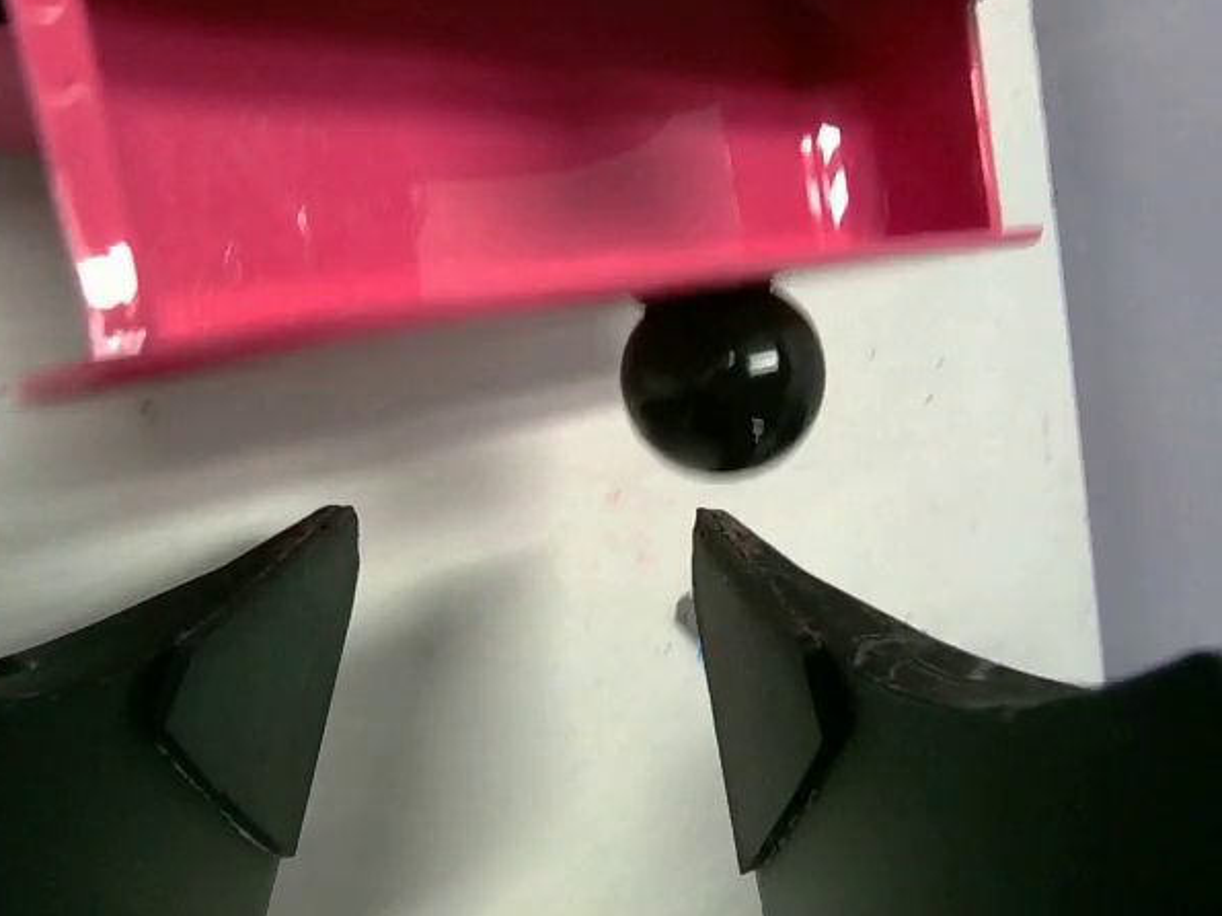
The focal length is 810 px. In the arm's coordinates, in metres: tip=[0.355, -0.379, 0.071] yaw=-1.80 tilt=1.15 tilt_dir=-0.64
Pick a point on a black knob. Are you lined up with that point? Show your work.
Black knob: pixel (721, 374)
Spot straight below the gripper: (377, 524)
Offset right in the image ≈ -0.004 m
Offset up in the image ≈ 0.021 m
Image right, in the arm's axes = (cos(yaw), sin(yaw)) = (cos(-1.80), sin(-1.80)) = (-0.227, -0.974)
Image up, in the arm's axes = (-sin(yaw), cos(yaw)) = (0.974, -0.227)
Move = offset right · image right + offset up · image up = -0.004 · (-0.227, -0.974) + 0.021 · (0.974, -0.227) = (0.021, -0.001) m
Goal = tip + move = (0.355, -0.379) + (0.021, -0.001) = (0.376, -0.380) m
Length of the move = √(0.021² + (-0.001)²) = 0.021 m
Lined up (within 0.02 m)? 0.021 ≥ 0.02, so no
